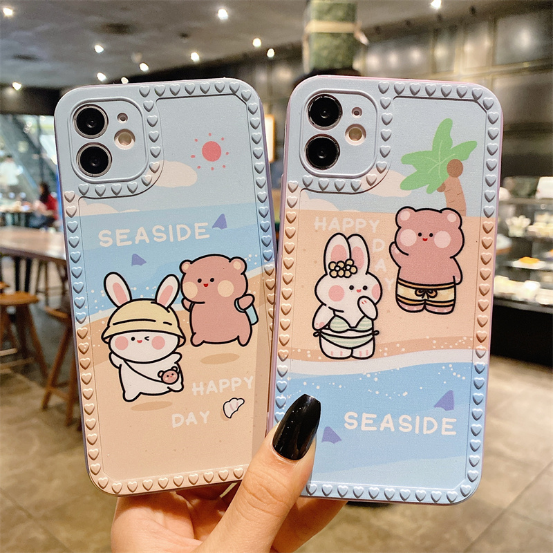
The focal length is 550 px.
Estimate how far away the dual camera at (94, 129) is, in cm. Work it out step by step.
Opposite edges: (94, 104), (94, 177)
True size ≈ 2.8 cm
Apparent size = 177 - 104 = 73 px
Depth = focal length * true size / apparent size = 550 * 2.8 / 73 = 21.1 cm
